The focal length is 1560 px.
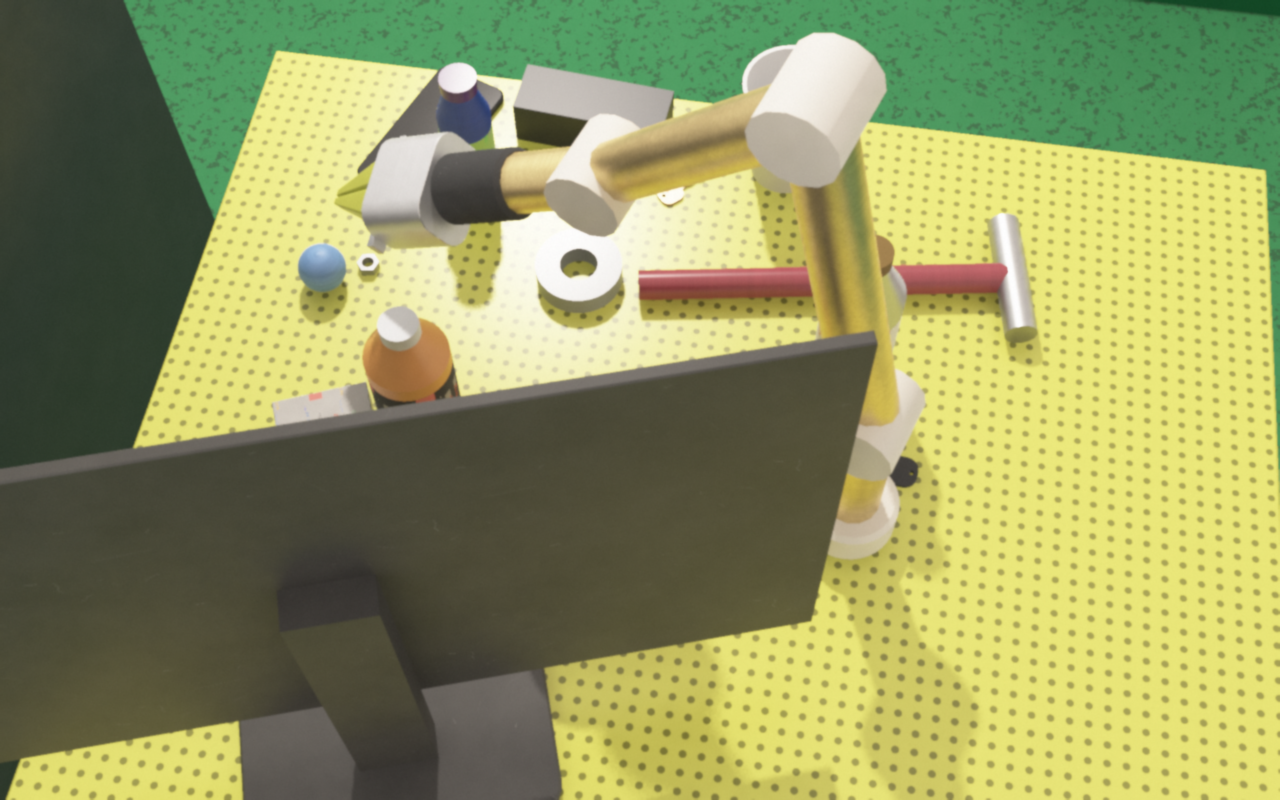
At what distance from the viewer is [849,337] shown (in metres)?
0.750

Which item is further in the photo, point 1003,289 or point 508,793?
point 1003,289

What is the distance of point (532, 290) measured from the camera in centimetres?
129.7

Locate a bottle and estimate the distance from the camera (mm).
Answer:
[408, 360], 1130 mm

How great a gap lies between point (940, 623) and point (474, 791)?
0.359 meters

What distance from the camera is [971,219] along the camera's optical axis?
4.359 feet

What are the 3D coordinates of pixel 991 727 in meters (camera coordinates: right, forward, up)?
(0.250, 1.111, -0.233)

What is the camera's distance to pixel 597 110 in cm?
133.3

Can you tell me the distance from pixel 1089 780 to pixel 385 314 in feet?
1.958

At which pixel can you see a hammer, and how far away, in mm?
(916,277), 1271 mm

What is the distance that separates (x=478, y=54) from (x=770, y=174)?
4.102 ft

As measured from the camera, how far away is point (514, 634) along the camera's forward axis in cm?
99.0

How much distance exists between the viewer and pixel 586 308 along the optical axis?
50.41 inches

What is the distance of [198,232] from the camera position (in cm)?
167.0

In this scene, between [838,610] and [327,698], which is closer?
[327,698]

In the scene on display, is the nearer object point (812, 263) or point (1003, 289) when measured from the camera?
point (812, 263)

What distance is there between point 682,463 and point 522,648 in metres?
0.250

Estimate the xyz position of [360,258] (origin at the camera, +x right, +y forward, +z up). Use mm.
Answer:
(-233, 1303, 118)

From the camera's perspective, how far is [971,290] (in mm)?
1276
